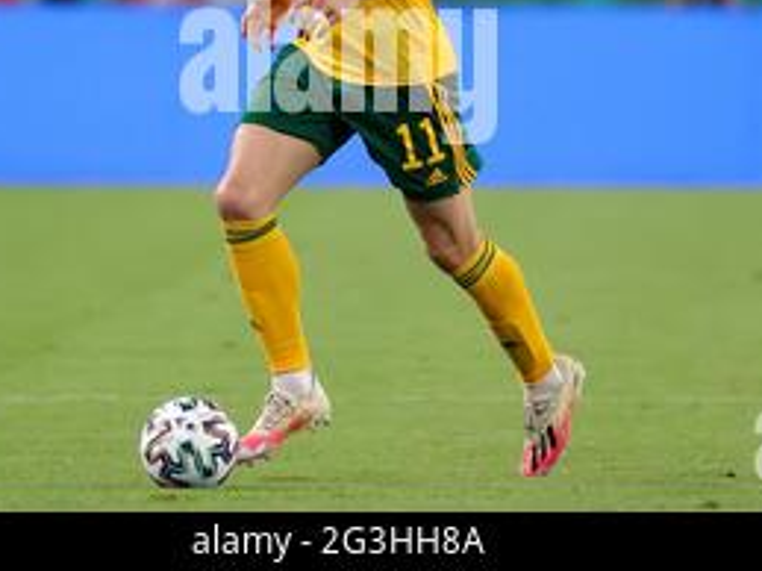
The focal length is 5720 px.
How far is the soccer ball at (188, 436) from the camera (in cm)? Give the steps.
Edge pixels: (138, 441), (238, 441)
Real span ≈ 27.5 cm
Apparent span = 238 - 138 = 100 px
Depth = focal length × real span / apparent span = 5720 × 27.5 / 100 = 1573.0 cm
